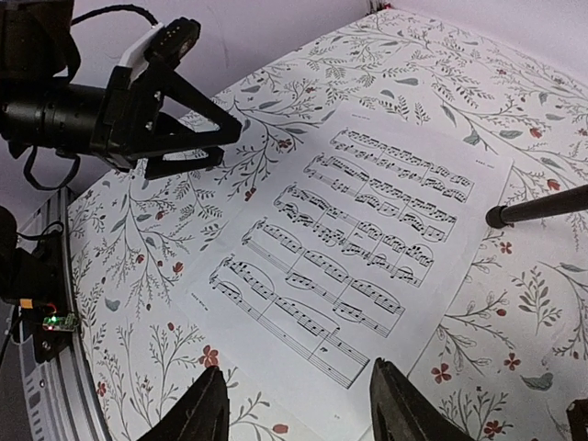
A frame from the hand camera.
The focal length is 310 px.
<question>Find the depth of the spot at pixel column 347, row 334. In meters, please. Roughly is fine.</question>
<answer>~0.22 meters</answer>
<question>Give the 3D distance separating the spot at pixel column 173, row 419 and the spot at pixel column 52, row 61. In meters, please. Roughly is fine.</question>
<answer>~0.24 meters</answer>
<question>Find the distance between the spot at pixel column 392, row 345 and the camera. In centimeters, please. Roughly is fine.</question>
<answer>~20 centimeters</answer>
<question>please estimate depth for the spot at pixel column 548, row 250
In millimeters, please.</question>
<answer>~202 millimeters</answer>
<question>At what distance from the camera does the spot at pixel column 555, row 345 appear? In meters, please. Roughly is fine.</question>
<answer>~0.16 meters</answer>
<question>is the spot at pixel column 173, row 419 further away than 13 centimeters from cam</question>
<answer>no</answer>
